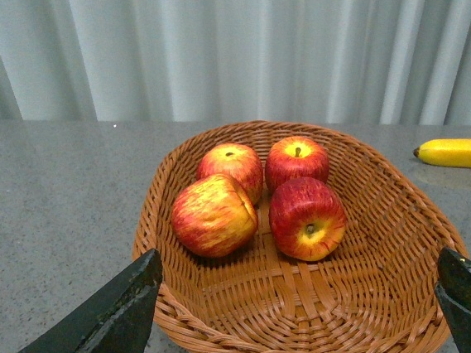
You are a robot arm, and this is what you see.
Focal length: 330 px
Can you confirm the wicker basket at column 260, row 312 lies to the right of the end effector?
no
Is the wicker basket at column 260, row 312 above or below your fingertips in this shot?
In the shot, the wicker basket at column 260, row 312 is below the fingertips.
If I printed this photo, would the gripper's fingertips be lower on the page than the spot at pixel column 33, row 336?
No.
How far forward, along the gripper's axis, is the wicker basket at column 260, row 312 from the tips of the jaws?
Around 8.6cm forward.
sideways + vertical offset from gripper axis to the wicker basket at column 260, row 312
Move 1.2cm left and 13.5cm down.
